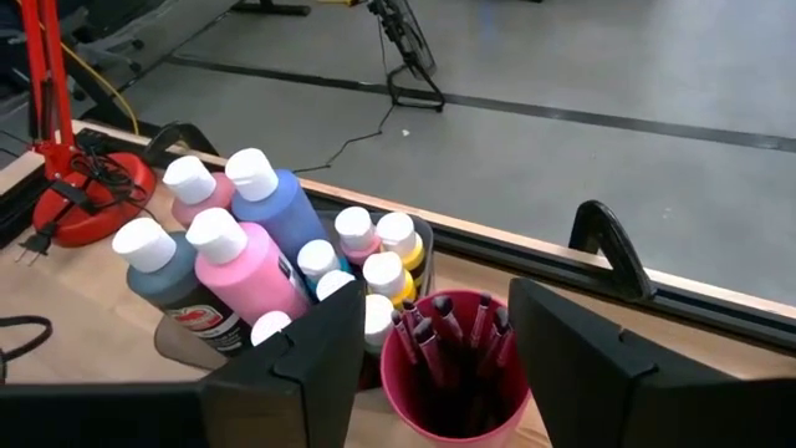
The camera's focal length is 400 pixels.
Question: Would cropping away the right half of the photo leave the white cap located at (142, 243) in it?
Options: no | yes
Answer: yes

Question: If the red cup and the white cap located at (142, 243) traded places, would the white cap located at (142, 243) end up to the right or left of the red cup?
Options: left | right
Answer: right

